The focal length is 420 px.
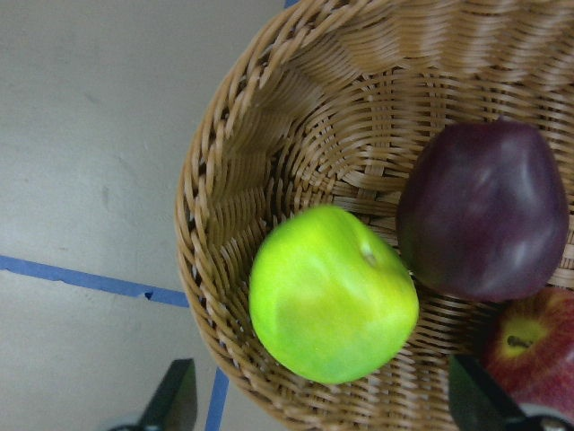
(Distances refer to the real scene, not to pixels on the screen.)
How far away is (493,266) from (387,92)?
0.110 metres

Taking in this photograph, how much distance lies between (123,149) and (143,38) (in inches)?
2.59

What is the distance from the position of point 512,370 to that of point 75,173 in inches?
10.66

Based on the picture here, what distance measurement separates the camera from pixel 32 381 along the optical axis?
0.931 feet

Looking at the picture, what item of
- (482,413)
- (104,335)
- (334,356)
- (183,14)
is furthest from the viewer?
(104,335)

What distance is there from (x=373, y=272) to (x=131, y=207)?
15.6 centimetres

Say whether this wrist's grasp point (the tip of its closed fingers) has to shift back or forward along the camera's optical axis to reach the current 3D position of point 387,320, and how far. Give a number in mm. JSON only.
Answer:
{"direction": "forward", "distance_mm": 30}

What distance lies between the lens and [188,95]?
0.811ft

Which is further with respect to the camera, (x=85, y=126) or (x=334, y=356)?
(x=85, y=126)

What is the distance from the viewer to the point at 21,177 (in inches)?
10.11

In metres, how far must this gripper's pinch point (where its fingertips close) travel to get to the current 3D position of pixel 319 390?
0.078

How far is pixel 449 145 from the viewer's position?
19.0 cm

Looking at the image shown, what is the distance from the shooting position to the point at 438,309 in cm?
24.9

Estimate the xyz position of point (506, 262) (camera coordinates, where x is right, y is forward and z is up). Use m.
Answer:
(0.094, 0.179, -0.020)

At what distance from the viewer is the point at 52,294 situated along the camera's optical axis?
0.891ft

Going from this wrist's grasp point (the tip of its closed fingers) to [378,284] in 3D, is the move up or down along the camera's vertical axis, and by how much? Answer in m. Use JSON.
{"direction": "up", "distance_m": 0.026}

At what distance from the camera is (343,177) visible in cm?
24.4

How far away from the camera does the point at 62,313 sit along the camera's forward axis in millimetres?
274

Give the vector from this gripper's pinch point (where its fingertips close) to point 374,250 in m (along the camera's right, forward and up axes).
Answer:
(0.029, 0.039, 0.041)

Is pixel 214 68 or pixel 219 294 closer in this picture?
pixel 219 294

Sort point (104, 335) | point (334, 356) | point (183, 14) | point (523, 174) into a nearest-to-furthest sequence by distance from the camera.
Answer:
1. point (523, 174)
2. point (334, 356)
3. point (183, 14)
4. point (104, 335)

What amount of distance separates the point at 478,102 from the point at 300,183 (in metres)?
0.110

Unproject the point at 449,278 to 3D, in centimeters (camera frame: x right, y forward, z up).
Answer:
(7.5, 19.3, -2.9)

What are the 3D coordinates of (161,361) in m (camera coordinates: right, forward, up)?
(-0.085, 0.280, -0.098)

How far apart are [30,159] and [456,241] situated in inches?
9.71

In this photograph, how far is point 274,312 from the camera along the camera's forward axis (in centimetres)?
19.7

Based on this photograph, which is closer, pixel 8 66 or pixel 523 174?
pixel 523 174
